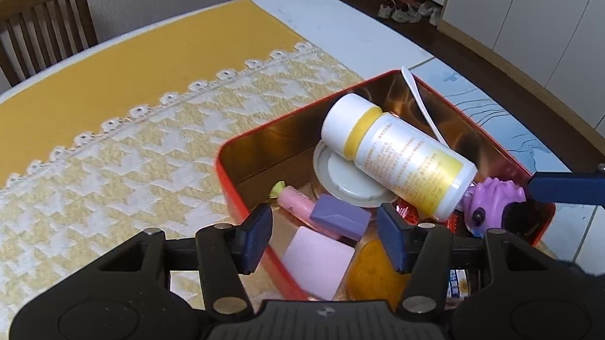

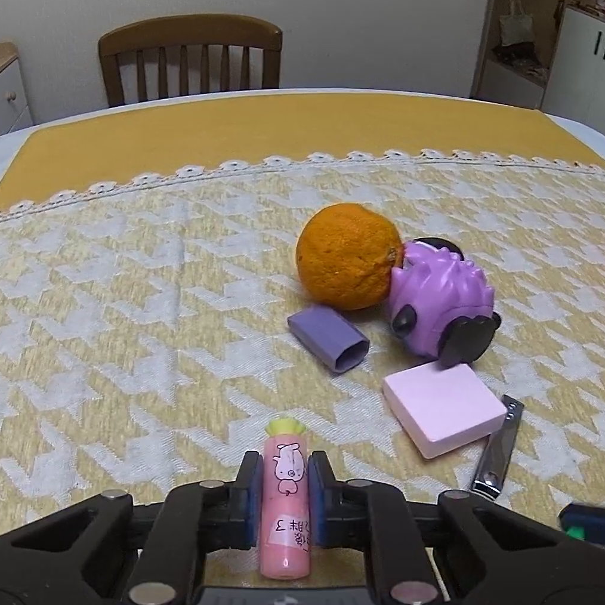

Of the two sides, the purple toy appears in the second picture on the right.
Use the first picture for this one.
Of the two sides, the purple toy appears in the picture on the right.
